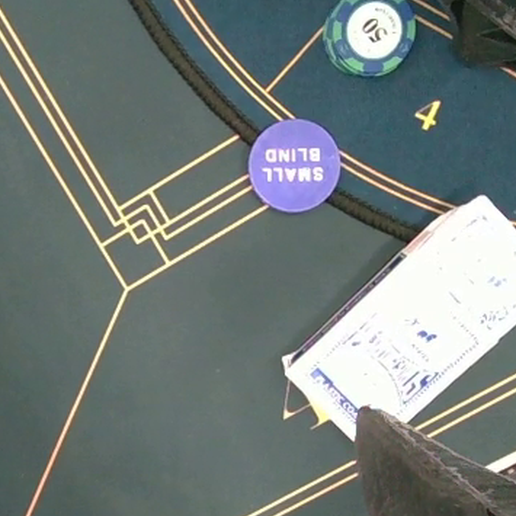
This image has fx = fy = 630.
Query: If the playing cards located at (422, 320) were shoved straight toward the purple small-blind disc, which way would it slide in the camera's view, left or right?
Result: left
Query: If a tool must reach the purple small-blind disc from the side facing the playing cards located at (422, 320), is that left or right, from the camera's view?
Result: right
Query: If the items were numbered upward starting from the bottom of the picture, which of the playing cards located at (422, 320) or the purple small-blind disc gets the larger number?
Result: the purple small-blind disc
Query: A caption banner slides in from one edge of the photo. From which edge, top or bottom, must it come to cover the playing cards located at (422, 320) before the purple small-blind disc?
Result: bottom
